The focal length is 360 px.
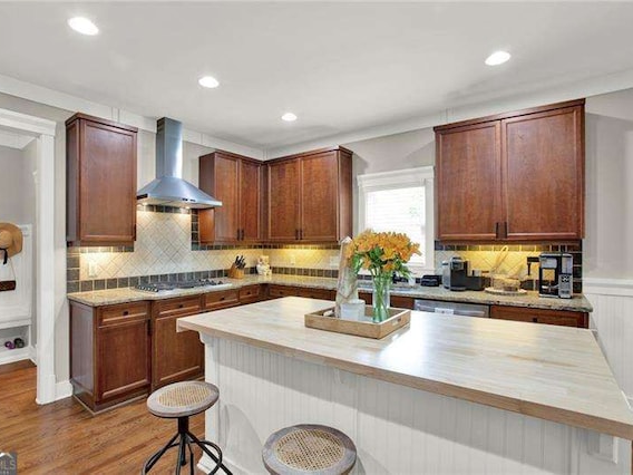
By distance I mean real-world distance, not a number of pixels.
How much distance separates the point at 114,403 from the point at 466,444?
2.83 meters

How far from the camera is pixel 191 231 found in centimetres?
431

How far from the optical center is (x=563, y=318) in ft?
8.90

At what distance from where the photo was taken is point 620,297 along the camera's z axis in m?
3.01

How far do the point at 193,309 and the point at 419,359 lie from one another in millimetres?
2690

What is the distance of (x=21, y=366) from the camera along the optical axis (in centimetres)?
388

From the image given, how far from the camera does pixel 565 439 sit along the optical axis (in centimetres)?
117

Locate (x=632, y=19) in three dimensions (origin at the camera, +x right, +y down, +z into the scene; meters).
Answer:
(1.92, -1.32, 2.23)

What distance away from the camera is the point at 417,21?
7.21ft

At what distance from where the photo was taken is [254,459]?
1.94 m

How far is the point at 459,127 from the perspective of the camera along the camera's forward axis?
3395 millimetres

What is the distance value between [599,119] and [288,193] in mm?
3166

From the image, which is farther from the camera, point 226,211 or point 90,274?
point 226,211

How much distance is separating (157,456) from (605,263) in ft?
11.9

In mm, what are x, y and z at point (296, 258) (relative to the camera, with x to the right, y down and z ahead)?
(-276, 286, 4935)

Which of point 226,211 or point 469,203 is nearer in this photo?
point 469,203

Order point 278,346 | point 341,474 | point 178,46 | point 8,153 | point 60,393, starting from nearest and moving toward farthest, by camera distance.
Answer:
point 341,474, point 278,346, point 178,46, point 60,393, point 8,153

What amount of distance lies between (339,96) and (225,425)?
2.83 meters

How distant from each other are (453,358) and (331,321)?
60 cm

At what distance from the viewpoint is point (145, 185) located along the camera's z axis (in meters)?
3.81

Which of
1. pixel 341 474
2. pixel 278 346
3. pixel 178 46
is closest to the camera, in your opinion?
pixel 341 474

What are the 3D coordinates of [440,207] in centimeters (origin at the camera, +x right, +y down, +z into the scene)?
(120, -29, 350)

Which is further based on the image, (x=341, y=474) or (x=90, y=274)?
(x=90, y=274)
